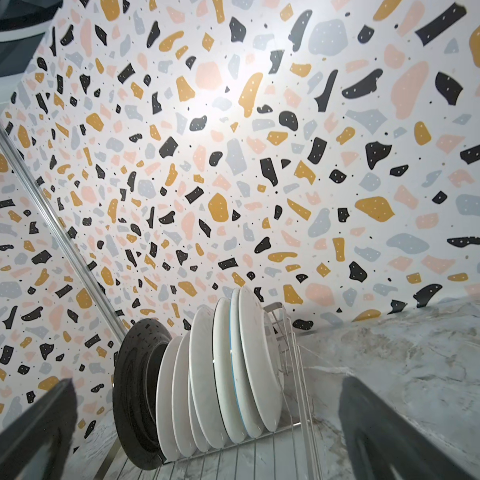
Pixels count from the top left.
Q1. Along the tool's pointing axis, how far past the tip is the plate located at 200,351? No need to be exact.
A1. 0.21 m.

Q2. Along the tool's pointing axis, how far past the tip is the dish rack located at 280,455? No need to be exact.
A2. 0.15 m.

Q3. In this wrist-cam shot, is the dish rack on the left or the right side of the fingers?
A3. Right.

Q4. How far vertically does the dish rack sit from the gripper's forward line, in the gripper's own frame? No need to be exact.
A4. 0.35 m down.

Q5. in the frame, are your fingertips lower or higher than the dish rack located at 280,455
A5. Higher.

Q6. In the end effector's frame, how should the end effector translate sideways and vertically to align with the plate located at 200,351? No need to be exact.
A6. 0.01 m to the left; 0.22 m down.

